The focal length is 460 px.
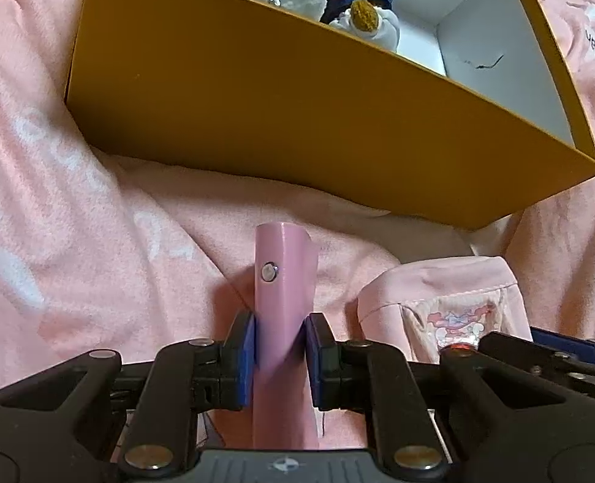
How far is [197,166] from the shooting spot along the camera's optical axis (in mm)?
226

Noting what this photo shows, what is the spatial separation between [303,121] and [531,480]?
0.171 metres

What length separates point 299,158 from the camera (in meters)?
0.225

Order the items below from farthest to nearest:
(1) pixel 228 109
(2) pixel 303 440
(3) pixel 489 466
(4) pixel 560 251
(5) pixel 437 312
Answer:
(4) pixel 560 251, (5) pixel 437 312, (1) pixel 228 109, (2) pixel 303 440, (3) pixel 489 466

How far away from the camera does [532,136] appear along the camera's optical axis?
207 mm

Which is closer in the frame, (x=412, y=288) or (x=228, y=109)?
(x=228, y=109)

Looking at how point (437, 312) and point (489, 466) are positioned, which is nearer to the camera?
point (489, 466)

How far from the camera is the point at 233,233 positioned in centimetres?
21.9

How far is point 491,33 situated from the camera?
0.335 meters

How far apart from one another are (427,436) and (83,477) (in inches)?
2.06

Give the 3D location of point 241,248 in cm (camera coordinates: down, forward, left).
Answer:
(0.4, 21.8, 2.7)

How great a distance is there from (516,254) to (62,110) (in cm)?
30.1

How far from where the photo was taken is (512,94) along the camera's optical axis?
314mm

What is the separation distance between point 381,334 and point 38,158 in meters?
0.172

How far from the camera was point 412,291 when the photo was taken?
222 millimetres

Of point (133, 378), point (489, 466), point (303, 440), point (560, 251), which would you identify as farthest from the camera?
point (560, 251)

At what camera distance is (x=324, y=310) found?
0.770 feet

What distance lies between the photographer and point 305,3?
23.5 cm

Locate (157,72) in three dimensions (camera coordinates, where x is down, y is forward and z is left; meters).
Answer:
(-0.064, 0.159, 0.053)

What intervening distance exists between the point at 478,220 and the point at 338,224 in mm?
120

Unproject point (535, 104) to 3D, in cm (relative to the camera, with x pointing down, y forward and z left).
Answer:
(-9.9, 29.4, -17.7)

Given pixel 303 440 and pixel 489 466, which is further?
pixel 303 440

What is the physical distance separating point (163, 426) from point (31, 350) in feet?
0.264
